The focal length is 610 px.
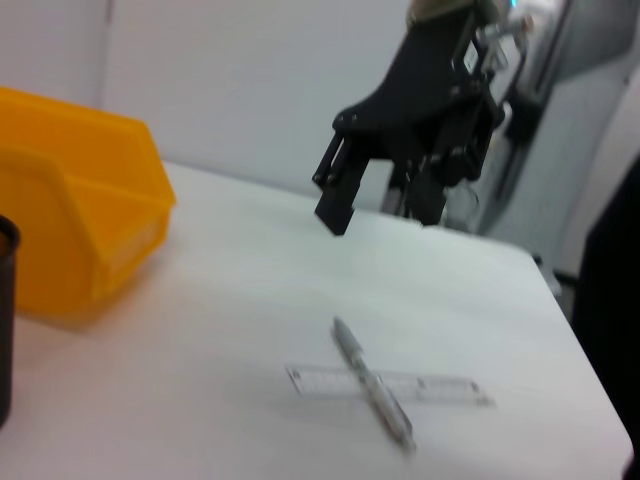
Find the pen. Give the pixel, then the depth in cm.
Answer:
(376, 385), 40.6 cm

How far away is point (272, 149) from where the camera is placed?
2.641 ft

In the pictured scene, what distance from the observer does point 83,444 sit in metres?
0.322

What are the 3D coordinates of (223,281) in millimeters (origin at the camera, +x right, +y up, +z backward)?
(-77, -33, -524)

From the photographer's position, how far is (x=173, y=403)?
36.6 centimetres

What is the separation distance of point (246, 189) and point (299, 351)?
1.195 ft

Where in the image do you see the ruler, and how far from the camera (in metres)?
(440,389), 0.439 metres

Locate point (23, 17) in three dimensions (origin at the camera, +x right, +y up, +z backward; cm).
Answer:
(-29.0, 22.6, -61.5)

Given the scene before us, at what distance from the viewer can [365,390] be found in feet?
1.364

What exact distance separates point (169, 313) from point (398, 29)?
461 millimetres

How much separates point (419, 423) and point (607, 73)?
1.743 meters

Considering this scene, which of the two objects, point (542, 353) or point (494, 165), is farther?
point (494, 165)

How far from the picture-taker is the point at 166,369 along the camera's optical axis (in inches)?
15.56

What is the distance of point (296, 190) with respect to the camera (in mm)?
819

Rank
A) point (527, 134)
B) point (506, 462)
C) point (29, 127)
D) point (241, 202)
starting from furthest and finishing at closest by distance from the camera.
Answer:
point (527, 134) → point (241, 202) → point (29, 127) → point (506, 462)

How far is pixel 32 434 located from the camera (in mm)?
321

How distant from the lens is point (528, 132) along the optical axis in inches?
75.21

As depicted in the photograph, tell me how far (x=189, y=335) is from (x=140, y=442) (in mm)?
113

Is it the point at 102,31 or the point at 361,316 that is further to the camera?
the point at 102,31
